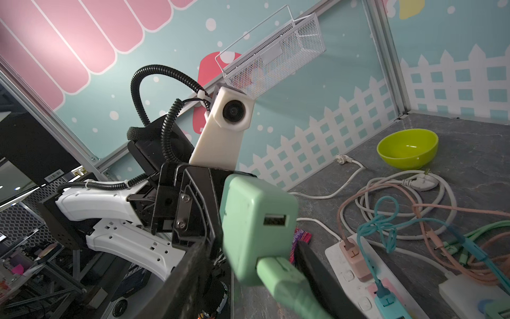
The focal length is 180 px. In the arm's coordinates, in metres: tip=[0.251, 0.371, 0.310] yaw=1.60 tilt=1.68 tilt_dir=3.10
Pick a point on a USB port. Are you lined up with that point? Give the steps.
USB port: at (274, 220)
Going straight down, the gripper lands at: (252, 256)
Error right in the picture: about 0.023 m
Error up in the picture: about -0.009 m (as if seen from straight overhead; perspective puts the point's pixel above the landing spot)
Picture right, in the arm's axes = (cos(yaw), sin(yaw)) = (cos(1.60), sin(1.60)) = (-0.029, 1.000)
Picture up, in the arm's axes = (-sin(yaw), cos(yaw)) = (-1.000, -0.029)
Move = error right * picture right + error up * picture up = 0.023 * (-0.029, 1.000) + (-0.009) * (-1.000, -0.029) = (0.008, 0.023) m
New position = tip + move = (0.251, 0.371) + (0.008, 0.023) = (0.259, 0.394) m
Distance to move = sqrt(0.008^2 + 0.023^2) = 0.024 m
Lined up (within 0.02 m)? 0.024 >= 0.02, so no
